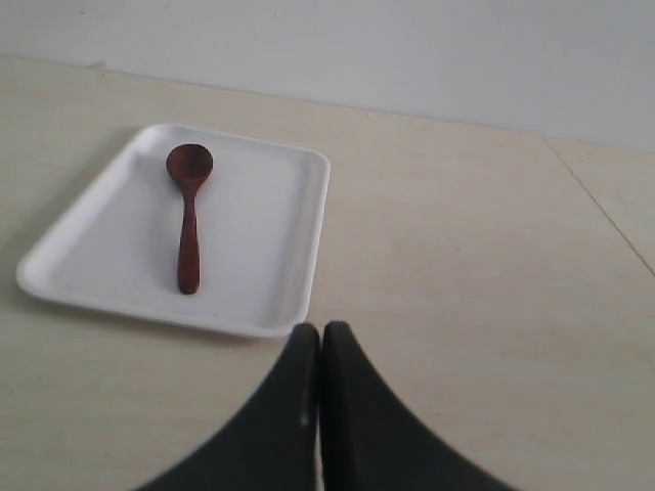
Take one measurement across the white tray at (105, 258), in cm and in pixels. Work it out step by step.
Real size ≈ 19.8 cm
Opposite edges: (71, 206), (316, 250)
Size in pixels = √((316 - 71)² + (250 - 206)²) = 249 px
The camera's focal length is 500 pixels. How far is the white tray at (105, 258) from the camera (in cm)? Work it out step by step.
Depth = focal length · real size / size in pixels = 500 · 19.8 / 249 = 39.8 cm
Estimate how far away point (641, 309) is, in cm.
43.2
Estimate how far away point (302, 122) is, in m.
0.62
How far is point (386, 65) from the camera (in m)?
0.64
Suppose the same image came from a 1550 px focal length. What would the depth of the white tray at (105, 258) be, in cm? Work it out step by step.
Depth = focal length · real size / size in pixels = 1550 · 19.8 / 249 = 123.3 cm
